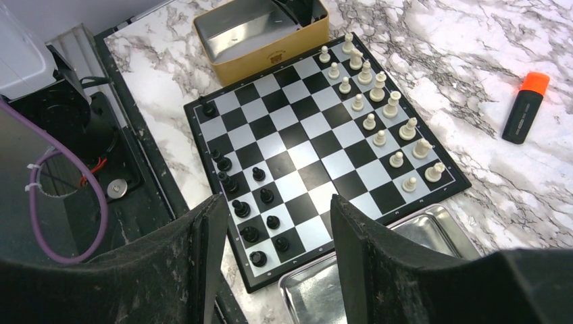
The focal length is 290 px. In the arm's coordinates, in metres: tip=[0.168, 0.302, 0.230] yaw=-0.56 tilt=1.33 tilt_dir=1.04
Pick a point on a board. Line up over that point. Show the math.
Board: at (285, 128)
Spot straight below the gripper: (304, 258)
Gap right in the image ~ -0.020 m
Gap up in the image ~ 0.168 m
Image right, in the arm's axes = (cos(yaw), sin(yaw)) = (cos(-0.56), sin(-0.56)) = (0.847, -0.531)
Image up, in the arm's axes = (-sin(yaw), cos(yaw)) = (0.531, 0.847)
Move = gap right * image right + gap up * image up = -0.020 * (0.847, -0.531) + 0.168 * (0.531, 0.847) = (0.072, 0.153) m
Goal = tip + move = (0.168, 0.302) + (0.072, 0.153) = (0.240, 0.455) m
Length of the move = sqrt(0.072**2 + 0.153**2) = 0.169 m
Lined up before moving (within 0.02 m)? 0.169 >= 0.02, so no
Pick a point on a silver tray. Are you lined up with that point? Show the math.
Silver tray: at (309, 286)
Spot straight below the gripper: (304, 258)
Gap right in the image ~ 0.003 m
Gap up in the image ~ -0.028 m
Image right, in the arm's axes = (cos(yaw), sin(yaw)) = (cos(-0.56), sin(-0.56)) = (0.847, -0.531)
Image up, in the arm's axes = (-sin(yaw), cos(yaw)) = (0.531, 0.847)
Move = gap right * image right + gap up * image up = 0.003 * (0.847, -0.531) + (-0.028) * (0.531, 0.847) = (-0.012, -0.025) m
Goal = tip + move = (0.168, 0.302) + (-0.012, -0.025) = (0.156, 0.277) m
Length of the move = sqrt((-0.012)**2 + (-0.025)**2) = 0.028 m
Lined up (within 0.02 m)? 0.028 >= 0.02, so no
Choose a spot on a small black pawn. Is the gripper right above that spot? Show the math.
Small black pawn: at (241, 207)
Spot straight below the gripper: (304, 258)
Gap right in the image ~ -0.070 m
Gap up in the image ~ 0.055 m
Image right, in the arm's axes = (cos(yaw), sin(yaw)) = (cos(-0.56), sin(-0.56)) = (0.847, -0.531)
Image up, in the arm's axes = (-sin(yaw), cos(yaw)) = (0.531, 0.847)
Move = gap right * image right + gap up * image up = -0.070 * (0.847, -0.531) + 0.055 * (0.531, 0.847) = (-0.030, 0.084) m
Goal = tip + move = (0.168, 0.302) + (-0.030, 0.084) = (0.138, 0.386) m
Length of the move = sqrt((-0.030)**2 + 0.084**2) = 0.089 m
Lined up (within 0.02 m)? 0.089 >= 0.02, so no
